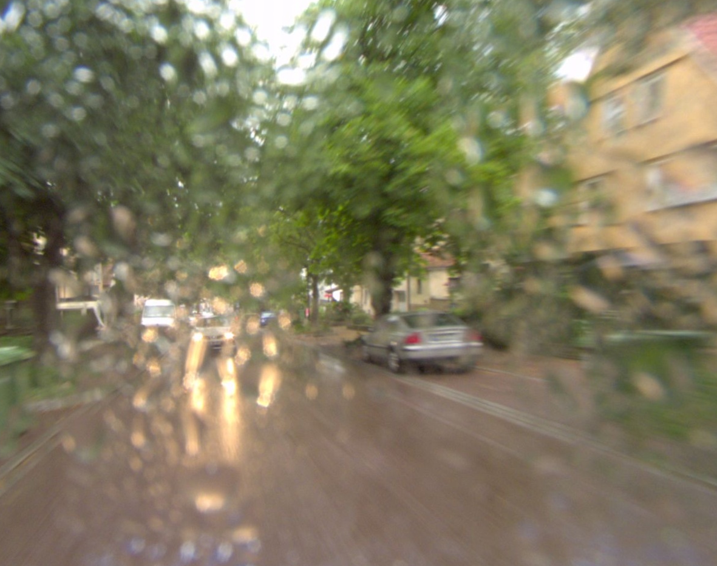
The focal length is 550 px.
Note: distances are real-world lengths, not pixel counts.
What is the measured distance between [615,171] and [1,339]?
21.7 metres

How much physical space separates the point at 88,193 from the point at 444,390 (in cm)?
766

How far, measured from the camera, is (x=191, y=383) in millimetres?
12010

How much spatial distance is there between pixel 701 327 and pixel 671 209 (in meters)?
5.23

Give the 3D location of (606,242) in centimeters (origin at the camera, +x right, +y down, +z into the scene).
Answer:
(702, -113, 1950)

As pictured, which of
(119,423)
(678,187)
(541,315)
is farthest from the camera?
(678,187)

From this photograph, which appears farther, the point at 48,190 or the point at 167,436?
the point at 48,190

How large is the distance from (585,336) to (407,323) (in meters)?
4.29

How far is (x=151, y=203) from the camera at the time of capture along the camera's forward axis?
61.4 ft

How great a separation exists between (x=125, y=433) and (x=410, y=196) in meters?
8.11

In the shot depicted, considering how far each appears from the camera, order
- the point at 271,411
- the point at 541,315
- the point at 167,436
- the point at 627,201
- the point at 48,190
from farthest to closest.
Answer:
the point at 627,201 → the point at 541,315 → the point at 48,190 → the point at 271,411 → the point at 167,436

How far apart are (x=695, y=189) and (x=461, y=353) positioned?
29.0 ft

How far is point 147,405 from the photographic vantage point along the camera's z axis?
913 centimetres

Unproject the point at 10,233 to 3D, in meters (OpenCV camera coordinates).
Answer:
(-6.93, -1.05, 9.73)

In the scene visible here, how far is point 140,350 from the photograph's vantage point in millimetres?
18168

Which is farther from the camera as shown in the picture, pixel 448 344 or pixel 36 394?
pixel 448 344

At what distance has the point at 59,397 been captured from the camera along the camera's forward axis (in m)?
7.89

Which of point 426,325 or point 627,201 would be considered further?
point 627,201

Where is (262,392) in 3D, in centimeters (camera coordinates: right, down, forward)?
(-198, 219, 1081)

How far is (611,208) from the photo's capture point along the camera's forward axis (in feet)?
66.2

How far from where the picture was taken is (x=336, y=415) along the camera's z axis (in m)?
8.57

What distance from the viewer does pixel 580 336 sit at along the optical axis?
48.7 ft

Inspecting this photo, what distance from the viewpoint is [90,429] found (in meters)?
7.00
